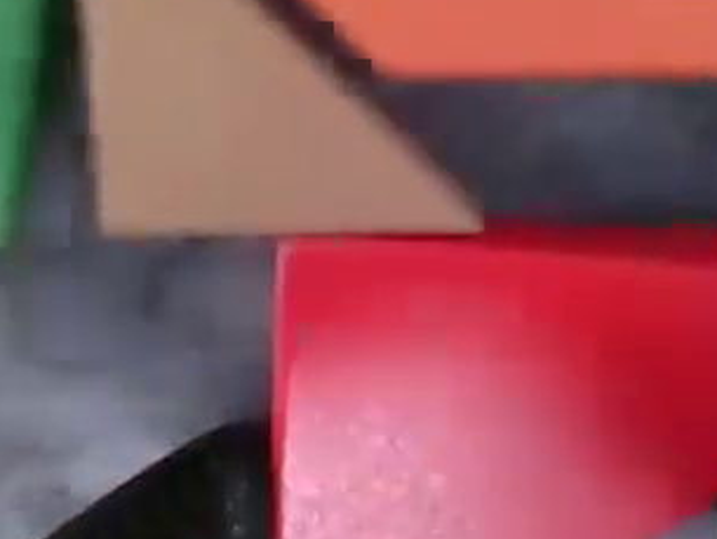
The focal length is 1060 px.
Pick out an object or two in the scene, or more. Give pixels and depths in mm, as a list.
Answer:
- tan small triangle (205, 111): 98 mm
- red triangle (523, 403): 111 mm

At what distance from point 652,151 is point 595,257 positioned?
1.5 centimetres

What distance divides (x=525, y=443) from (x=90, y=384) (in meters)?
0.051

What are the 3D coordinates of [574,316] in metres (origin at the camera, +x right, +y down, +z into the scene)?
(0.022, 0.005, 0.106)

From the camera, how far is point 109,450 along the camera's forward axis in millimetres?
130

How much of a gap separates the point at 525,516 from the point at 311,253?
4.0cm

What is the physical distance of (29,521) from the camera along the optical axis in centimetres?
13.4

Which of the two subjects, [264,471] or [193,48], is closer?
[193,48]

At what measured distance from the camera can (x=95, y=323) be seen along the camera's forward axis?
12.1 centimetres

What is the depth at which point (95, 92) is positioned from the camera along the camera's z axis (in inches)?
3.79

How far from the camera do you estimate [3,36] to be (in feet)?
0.309

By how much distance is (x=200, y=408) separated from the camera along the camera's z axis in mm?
127

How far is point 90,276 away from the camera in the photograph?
0.389 ft

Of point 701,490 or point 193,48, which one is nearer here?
point 193,48

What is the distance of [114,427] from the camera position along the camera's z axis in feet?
0.419

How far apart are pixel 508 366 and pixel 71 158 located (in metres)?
0.051

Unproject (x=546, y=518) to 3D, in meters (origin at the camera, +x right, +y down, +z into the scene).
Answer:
(0.021, 0.028, 0.117)
